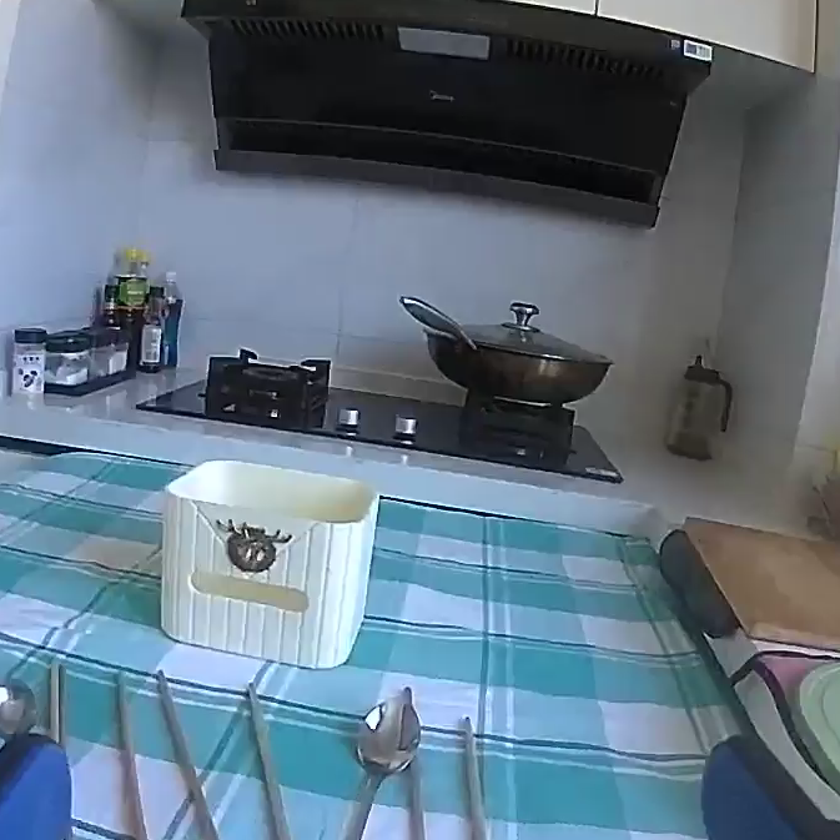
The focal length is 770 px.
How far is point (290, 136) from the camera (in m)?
1.347
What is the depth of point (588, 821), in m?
0.447
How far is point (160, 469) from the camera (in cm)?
103.5
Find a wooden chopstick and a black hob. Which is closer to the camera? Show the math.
Wooden chopstick: pixel (273, 798), depth: about 43.5 cm
Black hob: pixel (246, 392), depth: about 126.1 cm
Compare the depths: 43.5 < 126.1
Closer: wooden chopstick
